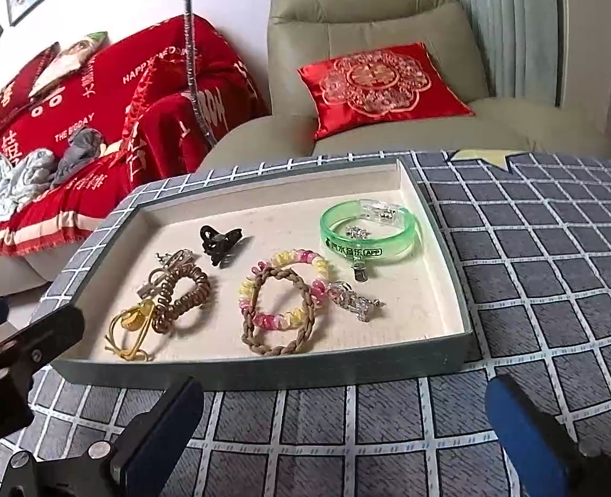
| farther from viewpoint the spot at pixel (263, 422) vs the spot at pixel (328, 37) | the spot at pixel (328, 37) |
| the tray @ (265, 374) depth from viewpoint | 16.3 centimeters |
